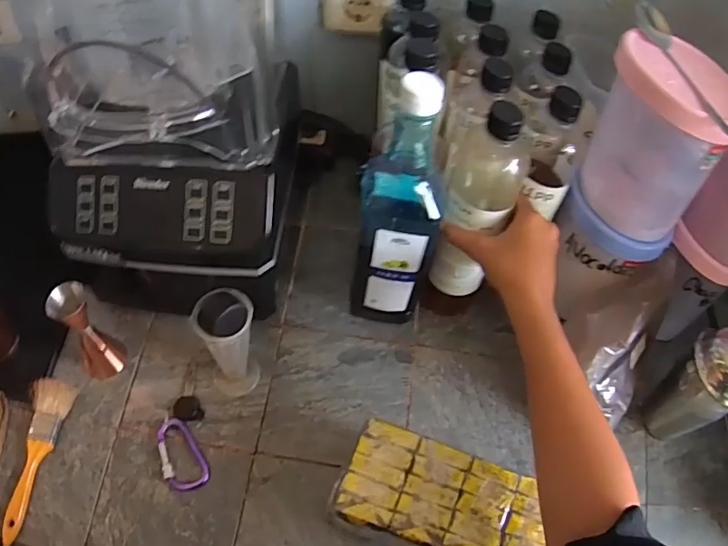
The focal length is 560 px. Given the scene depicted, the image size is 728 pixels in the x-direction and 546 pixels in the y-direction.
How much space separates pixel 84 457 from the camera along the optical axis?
1.632 feet

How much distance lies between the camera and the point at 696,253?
54.5 centimetres

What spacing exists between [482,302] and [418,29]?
1.047 feet

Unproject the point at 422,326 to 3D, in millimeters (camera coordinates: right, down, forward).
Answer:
(68, 60, 632)

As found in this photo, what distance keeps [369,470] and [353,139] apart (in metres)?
0.462

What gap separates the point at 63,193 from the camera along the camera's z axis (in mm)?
466

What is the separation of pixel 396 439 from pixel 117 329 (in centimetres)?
34.1

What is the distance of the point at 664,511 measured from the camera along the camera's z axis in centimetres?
53.8

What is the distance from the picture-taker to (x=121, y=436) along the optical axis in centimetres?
51.8

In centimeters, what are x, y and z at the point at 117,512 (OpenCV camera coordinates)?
(-23.8, 23.5, 47.1)

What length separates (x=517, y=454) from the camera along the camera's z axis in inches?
21.96

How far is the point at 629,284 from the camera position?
21.45 inches

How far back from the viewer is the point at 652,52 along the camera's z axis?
0.410m

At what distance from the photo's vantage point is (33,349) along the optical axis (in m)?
0.918

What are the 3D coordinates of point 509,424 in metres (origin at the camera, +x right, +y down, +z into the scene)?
(0.164, 0.156, 0.578)
